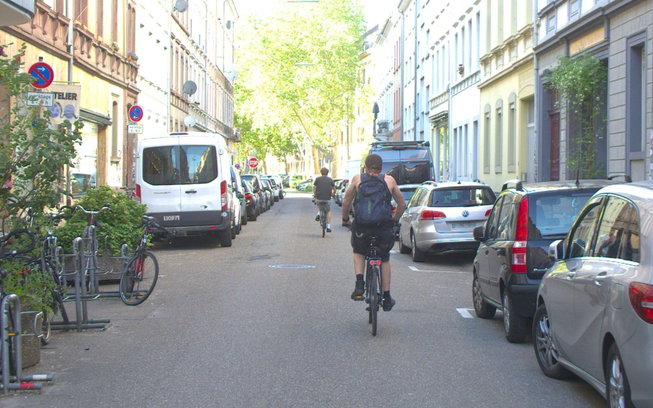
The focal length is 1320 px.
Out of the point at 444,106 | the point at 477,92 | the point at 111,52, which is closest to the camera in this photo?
the point at 111,52

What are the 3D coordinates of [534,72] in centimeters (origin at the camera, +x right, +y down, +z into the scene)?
(555, -348, 3524)

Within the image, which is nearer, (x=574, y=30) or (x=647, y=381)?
(x=647, y=381)

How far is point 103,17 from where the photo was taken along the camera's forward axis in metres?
36.8

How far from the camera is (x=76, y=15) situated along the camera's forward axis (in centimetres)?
3234

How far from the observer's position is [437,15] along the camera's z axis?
64.2 meters

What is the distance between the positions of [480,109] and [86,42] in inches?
697

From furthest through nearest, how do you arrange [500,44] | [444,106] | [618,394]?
[444,106] → [500,44] → [618,394]

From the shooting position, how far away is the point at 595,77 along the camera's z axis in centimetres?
2577

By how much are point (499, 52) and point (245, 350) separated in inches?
1232

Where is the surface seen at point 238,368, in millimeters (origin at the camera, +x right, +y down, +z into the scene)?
(-692, 1289, 10403)

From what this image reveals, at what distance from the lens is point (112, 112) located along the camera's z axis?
38915mm

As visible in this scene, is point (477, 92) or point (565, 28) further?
point (477, 92)

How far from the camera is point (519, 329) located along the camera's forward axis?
41.8 feet

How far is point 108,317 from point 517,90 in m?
25.8

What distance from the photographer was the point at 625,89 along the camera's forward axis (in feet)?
81.2

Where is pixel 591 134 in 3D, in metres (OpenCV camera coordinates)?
(5.59, -1.46, 27.87)

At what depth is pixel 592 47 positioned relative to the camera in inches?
1099

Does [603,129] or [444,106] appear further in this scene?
[444,106]

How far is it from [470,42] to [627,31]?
26.3 metres

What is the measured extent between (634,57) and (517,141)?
573 inches

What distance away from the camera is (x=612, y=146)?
26.3m

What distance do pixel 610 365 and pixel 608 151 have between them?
18.5m
